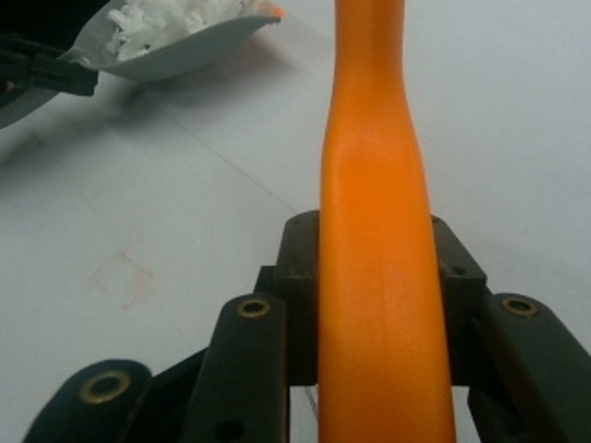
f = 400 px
Of the orange handle at x=379, y=229 and the dustpan at x=174, y=47, the one with the larger depth is the dustpan.
The camera sees the spot at pixel x=187, y=82 at a depth of 364 mm.
Along the optical axis, the spot at pixel x=490, y=189 is offset behind the spot at pixel x=514, y=277 by 29 mm.
